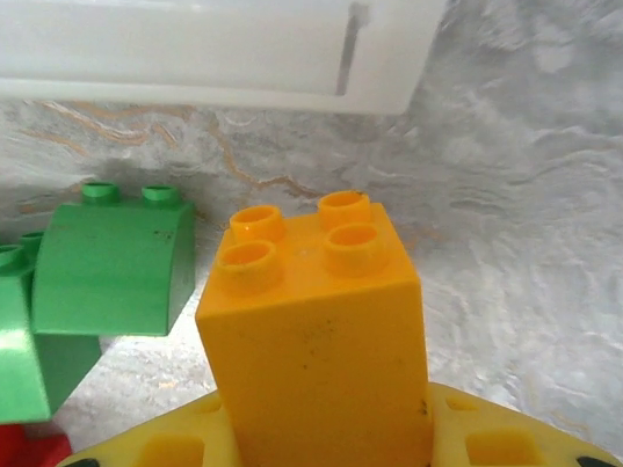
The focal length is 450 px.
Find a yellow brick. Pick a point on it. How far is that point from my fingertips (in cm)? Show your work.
Where the fingertips would meet: at (337, 411), depth ≈ 9.3 cm
Yellow brick: at (311, 320), depth ≈ 6.1 cm
Ahead = object depth - fingertip depth = 6.1 - 9.3 = -3.2 cm
Right of the fingertips ≈ -0.4 cm
Down from the fingertips ≈ -2.5 cm
Distance = sqrt(ahead^2 + right^2 + down^2) = sqrt((-3.2)^2 + (-0.4)^2 + (-2.5)^2) = 4.1 cm
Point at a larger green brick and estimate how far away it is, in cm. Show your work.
Pixel: (115, 260)
Edges: (113, 184), (113, 335)
Size in the image = 335 - 184 = 151 px
True size ≈ 4.0 cm
Depth = focal length * true size / size in the image = 450 * 4.0 / 151 = 11.9 cm
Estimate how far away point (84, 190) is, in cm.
11.9
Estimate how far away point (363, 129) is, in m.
0.132
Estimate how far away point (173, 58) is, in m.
0.088
